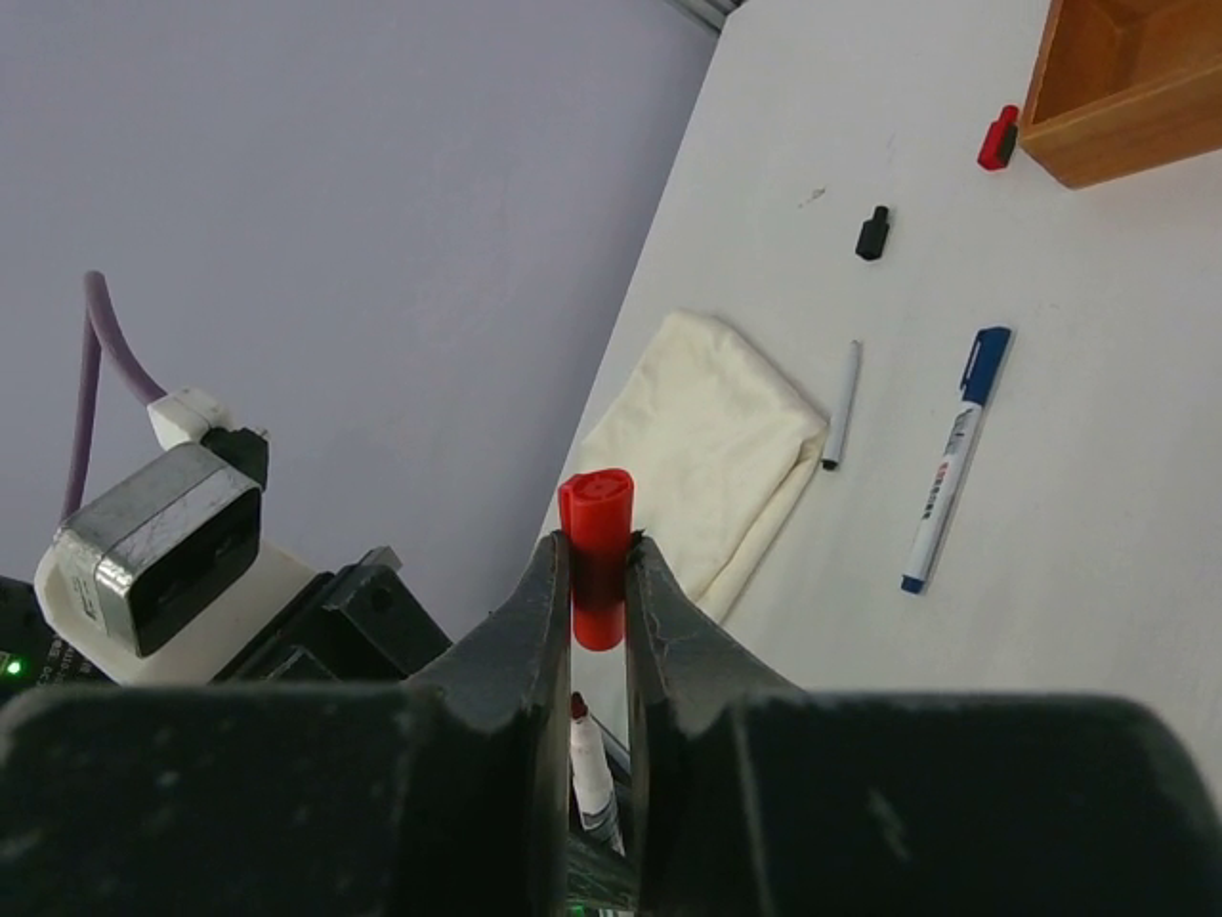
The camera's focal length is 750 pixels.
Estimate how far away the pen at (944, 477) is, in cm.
37.4
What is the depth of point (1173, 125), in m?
0.309
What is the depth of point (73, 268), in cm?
62.6
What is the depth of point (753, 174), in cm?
64.3
